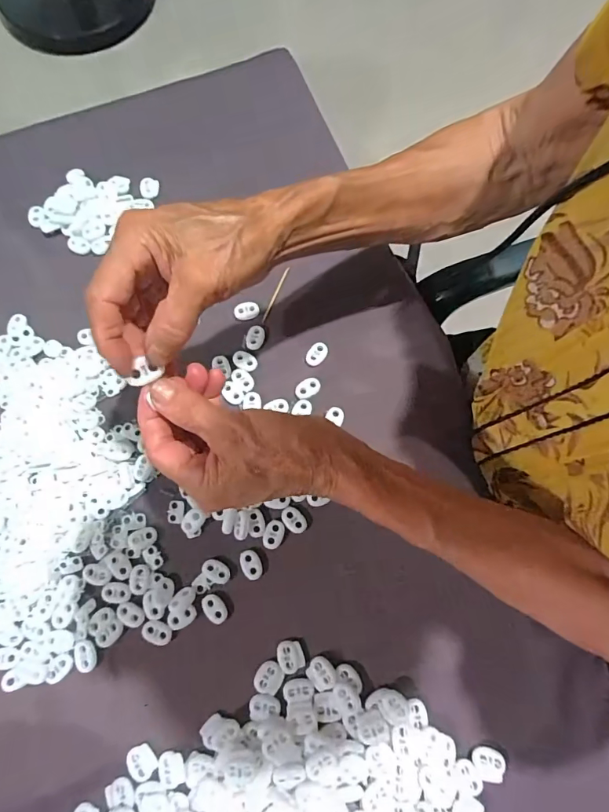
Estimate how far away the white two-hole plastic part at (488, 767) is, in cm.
30.9
